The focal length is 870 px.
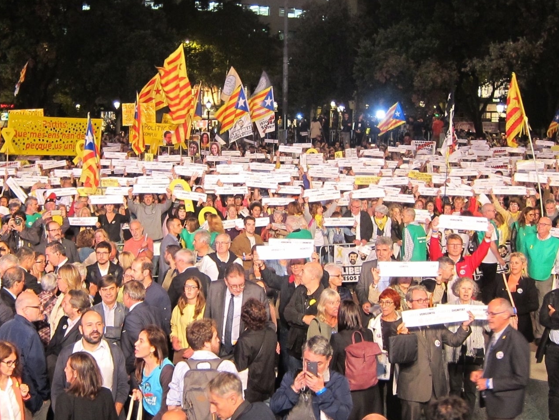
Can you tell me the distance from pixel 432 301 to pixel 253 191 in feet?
30.2

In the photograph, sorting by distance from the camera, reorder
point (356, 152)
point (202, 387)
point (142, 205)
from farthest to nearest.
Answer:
1. point (356, 152)
2. point (142, 205)
3. point (202, 387)

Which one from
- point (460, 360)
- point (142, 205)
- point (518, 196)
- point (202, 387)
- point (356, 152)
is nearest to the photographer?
point (202, 387)

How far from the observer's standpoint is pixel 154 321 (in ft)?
24.6

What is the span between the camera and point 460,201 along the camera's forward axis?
15.1 metres

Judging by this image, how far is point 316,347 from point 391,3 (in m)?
40.0

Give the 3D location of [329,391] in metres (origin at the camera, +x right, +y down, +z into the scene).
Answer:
(0.32, 1.18, 5.75)

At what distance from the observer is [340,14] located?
2030 inches

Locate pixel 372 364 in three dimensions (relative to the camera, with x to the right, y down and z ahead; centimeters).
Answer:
(72, 120, 690)

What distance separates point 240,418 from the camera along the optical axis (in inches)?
205

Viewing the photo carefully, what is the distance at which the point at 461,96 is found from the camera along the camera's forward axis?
149 feet

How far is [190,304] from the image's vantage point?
7.93 meters

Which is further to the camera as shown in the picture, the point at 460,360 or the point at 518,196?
the point at 518,196

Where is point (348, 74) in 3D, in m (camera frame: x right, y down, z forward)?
(4.06, -8.06, 51.57)

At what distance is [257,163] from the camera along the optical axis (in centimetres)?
2062

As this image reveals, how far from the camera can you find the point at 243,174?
16567mm

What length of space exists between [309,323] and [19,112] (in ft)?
48.0

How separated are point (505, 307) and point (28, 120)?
15.9 m

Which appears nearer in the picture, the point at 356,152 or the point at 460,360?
the point at 460,360

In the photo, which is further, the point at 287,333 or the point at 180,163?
the point at 180,163

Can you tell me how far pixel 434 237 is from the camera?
12.0m

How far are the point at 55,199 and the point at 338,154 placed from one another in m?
11.5

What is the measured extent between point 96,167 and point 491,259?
300 inches
